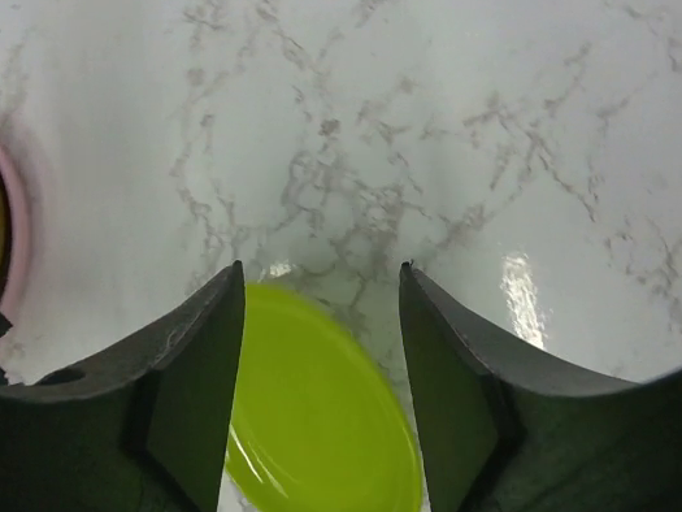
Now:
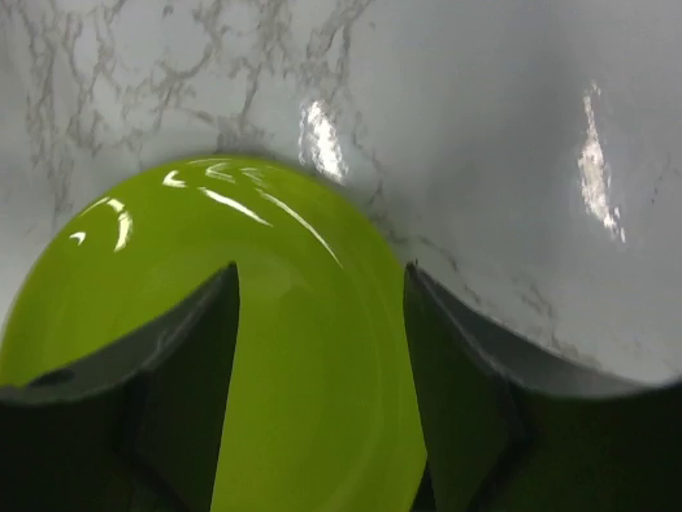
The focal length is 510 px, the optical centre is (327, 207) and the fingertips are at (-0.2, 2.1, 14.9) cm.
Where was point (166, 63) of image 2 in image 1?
[304, 265]
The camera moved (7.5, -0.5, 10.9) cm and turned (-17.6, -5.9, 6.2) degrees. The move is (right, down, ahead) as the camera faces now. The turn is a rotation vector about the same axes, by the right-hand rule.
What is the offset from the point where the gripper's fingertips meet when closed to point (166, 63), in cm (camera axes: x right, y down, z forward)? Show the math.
Match in image 1: (304, 265)
Lens distortion: small
Without the rotation = (304, 265) rotated by (17.6, 5.9, -6.2) degrees = (355, 106)
Shift in x = 355 - 166 = 189 px
Pixels from centre = 355 - 327 = 28 px
Depth = (focal length · move right - pixels from centre · move ahead) / shift = (510 · 7.5 - 28 · 10.9) / 189 = (3825 - 305.2) / 189 = 3519.8 / 189 = 18.6 cm
Right of the camera = (x - centre x) · depth / focal length = (166 - 327) · 18.6 / 510 = -5.9 cm
Down from the camera = (y - centre y) · depth / focal length = (63 - 207) · 18.6 / 510 = -5.3 cm
Offset = (right, down, depth) - fingertips = (-5.9, -5.3, 18.6) - (-0.2, 2.1, 14.9) = (-5.7, -7.4, 3.7) cm
Between the fingers? no
